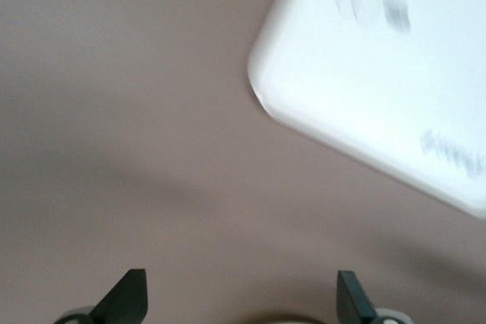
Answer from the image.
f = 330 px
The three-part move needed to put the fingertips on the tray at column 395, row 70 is 14.0 cm right, 14.3 cm up and 16.6 cm forward.
